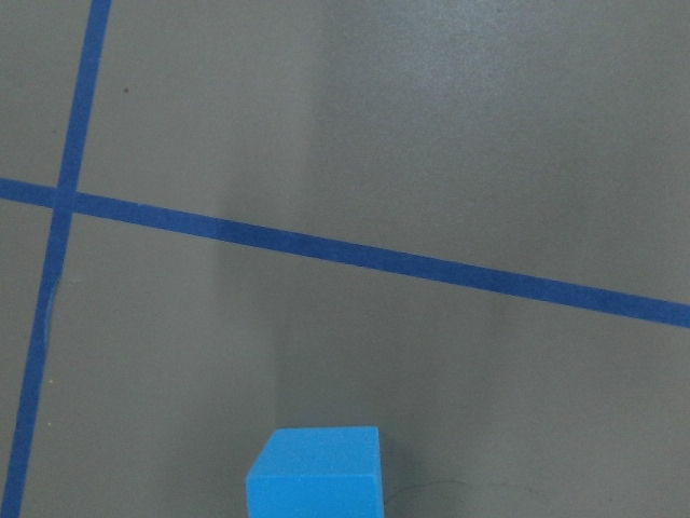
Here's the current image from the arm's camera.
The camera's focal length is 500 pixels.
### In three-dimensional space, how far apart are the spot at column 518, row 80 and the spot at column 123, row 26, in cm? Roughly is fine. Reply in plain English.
A straight line from the spot at column 518, row 80 to the spot at column 123, row 26 would be 19 centimeters long.

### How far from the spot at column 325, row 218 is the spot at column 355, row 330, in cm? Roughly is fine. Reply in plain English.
A straight line from the spot at column 355, row 330 to the spot at column 325, row 218 would be 5 centimeters long.

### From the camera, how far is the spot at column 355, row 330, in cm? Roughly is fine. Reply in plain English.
The spot at column 355, row 330 sits 23 centimeters from the camera.

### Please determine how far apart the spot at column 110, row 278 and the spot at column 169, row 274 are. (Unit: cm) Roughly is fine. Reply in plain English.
A string stretched from the spot at column 110, row 278 to the spot at column 169, row 274 would measure 3 centimeters.

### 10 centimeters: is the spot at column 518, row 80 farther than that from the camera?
Yes.

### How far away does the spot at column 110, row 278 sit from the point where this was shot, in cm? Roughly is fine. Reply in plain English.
The spot at column 110, row 278 lies at roughly 24 centimeters from the camera.

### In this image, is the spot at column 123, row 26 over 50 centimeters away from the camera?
No.

